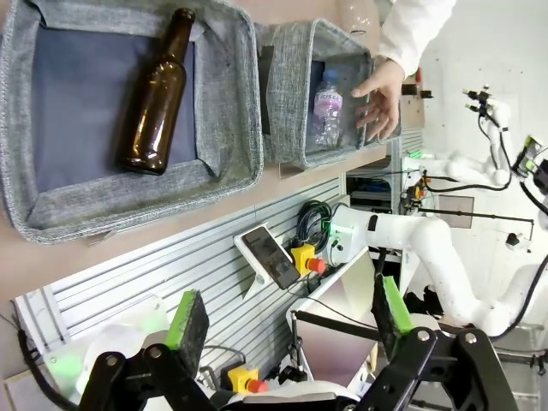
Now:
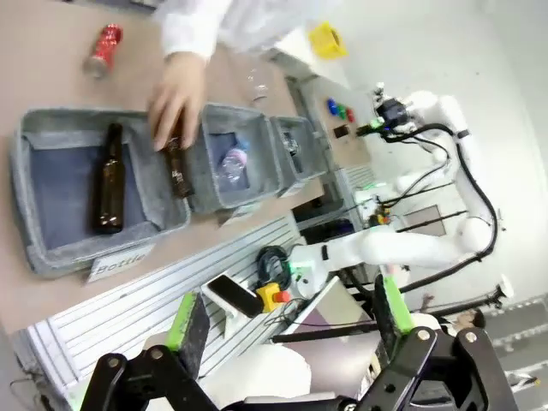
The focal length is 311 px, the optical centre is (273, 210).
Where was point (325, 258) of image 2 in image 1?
[371, 229]
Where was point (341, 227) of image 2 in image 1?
[372, 184]
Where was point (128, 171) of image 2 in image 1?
[189, 83]
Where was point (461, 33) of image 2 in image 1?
out of view
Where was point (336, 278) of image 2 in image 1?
[366, 248]
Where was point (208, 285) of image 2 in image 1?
[242, 237]
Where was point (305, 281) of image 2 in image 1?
[340, 247]
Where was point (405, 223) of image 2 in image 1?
[437, 203]
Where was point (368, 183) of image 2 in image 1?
[416, 150]
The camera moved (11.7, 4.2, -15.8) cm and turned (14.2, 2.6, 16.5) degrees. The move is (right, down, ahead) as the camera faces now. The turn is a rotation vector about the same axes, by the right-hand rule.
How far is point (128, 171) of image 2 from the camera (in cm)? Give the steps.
In image 1: (189, 83)
Lens distortion: too large to triangulate
Estimated depth ≈ 52.8 cm
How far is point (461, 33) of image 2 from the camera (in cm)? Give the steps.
In image 1: out of view, so can't triangulate
Estimated depth ≈ 236.3 cm
